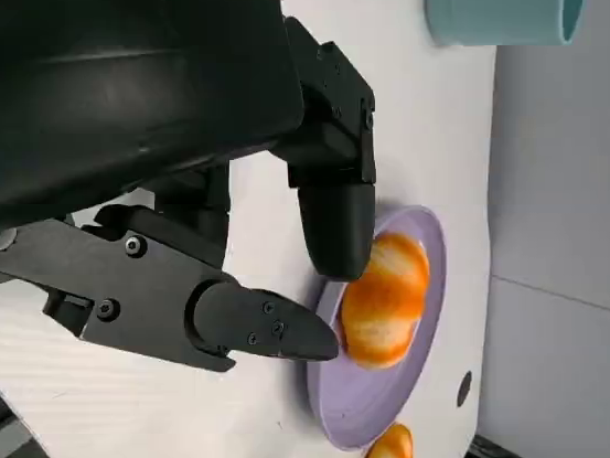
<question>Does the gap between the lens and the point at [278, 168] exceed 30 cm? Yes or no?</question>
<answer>No</answer>
